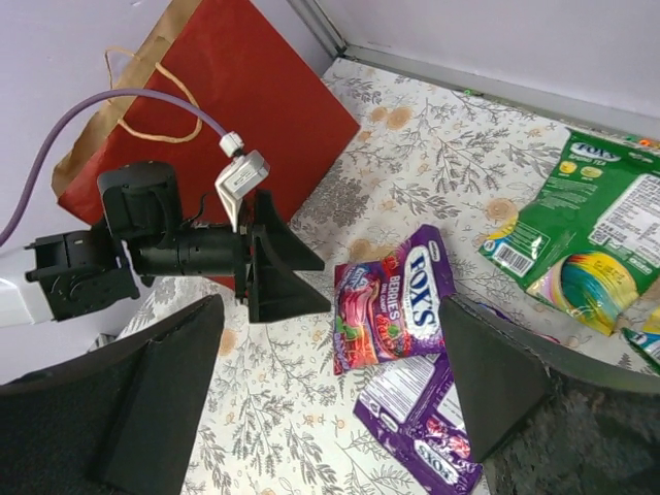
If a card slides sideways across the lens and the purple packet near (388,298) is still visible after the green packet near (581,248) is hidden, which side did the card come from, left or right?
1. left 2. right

2.

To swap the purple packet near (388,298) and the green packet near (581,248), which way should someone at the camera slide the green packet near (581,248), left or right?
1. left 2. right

1.

